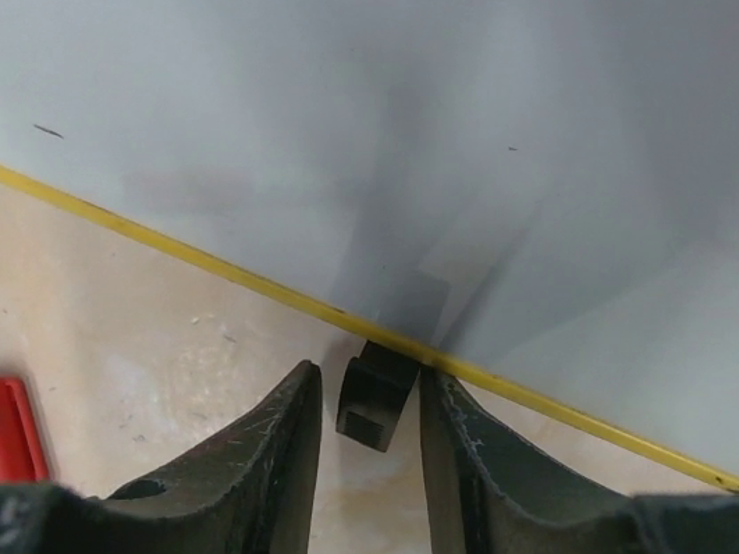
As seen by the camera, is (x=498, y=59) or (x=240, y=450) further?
(x=498, y=59)

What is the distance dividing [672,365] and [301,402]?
90 mm

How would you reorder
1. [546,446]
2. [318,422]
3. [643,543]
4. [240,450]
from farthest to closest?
[546,446] > [318,422] > [240,450] > [643,543]

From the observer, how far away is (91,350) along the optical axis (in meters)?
0.165

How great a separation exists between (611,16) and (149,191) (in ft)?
0.399

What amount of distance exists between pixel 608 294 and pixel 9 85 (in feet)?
0.532

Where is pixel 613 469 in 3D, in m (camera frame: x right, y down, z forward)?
(0.060, 0.048, 0.145)

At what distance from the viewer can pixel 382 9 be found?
14.6 centimetres

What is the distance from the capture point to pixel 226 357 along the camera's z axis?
6.26 inches

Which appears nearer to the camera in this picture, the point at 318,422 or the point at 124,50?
the point at 318,422

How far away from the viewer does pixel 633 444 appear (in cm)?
14.3

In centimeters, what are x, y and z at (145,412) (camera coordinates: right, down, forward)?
(-6.0, 3.7, 16.3)

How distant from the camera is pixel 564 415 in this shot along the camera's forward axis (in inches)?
5.74

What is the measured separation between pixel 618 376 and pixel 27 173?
162 millimetres

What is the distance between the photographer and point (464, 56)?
0.144m

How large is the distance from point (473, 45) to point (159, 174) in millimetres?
85

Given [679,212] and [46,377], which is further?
[46,377]

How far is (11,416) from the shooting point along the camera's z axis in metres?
0.163

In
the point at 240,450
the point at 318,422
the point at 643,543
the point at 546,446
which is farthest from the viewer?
the point at 546,446

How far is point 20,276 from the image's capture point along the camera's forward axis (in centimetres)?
16.7

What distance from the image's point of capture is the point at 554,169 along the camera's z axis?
14.3cm

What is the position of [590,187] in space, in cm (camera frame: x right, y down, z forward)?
(5.3, -2.1, 14.1)

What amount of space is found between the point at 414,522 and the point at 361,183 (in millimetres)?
87
